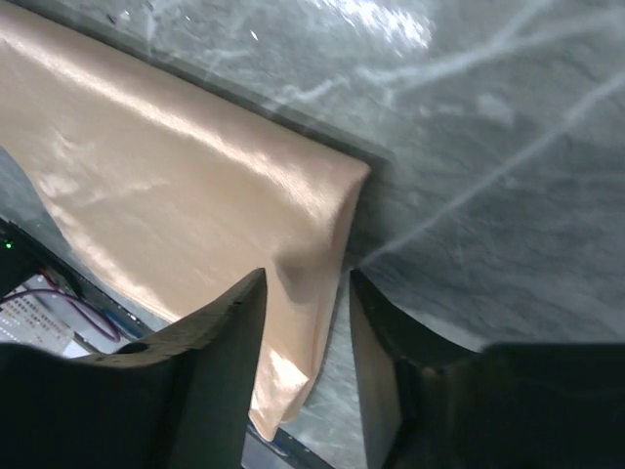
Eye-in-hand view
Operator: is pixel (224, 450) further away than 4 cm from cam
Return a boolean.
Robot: true
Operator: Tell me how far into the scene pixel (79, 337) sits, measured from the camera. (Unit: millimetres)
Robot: 1037 mm
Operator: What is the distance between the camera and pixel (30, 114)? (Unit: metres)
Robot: 0.217 m
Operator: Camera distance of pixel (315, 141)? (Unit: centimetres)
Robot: 11.7 cm
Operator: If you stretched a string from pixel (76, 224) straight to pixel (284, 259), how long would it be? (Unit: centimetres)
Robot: 22.7 cm
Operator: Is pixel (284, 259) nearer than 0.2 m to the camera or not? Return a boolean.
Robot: true
